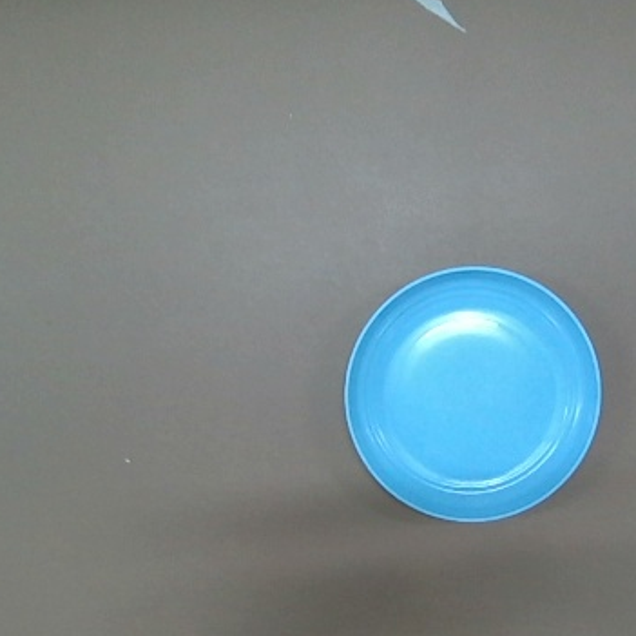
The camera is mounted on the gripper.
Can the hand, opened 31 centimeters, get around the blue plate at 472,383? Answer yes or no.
Yes.
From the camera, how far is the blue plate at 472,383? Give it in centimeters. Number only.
55.6
